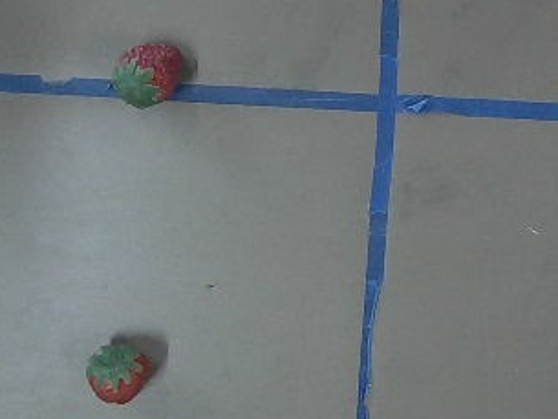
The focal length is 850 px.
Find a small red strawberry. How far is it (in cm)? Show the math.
Pixel: (145, 77)
Edge pixels: (112, 75), (180, 75)
Span in the image = 180 - 112 = 68 px
Real span ~ 3.4 cm
Distance = focal length * real span / span in the image = 850 * 3.4 / 68 = 42.5 cm
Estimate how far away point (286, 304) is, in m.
0.48
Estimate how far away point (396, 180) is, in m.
0.48
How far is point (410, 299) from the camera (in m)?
0.48
